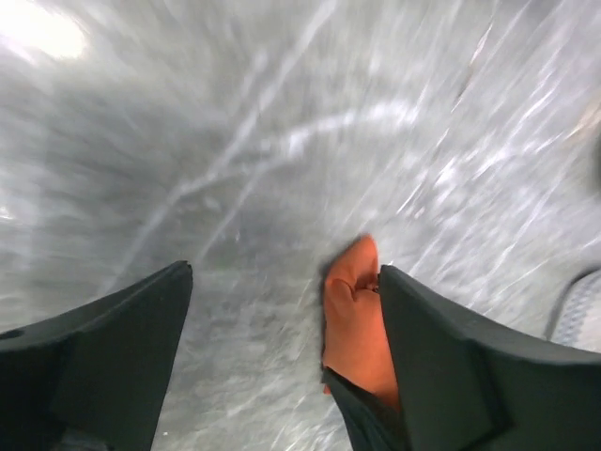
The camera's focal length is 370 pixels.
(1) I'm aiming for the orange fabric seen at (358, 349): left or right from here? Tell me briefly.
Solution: The orange fabric seen at (358, 349)? right.
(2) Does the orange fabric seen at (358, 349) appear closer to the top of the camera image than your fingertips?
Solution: No.
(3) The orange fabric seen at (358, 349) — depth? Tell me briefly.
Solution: About 222 mm from the camera.
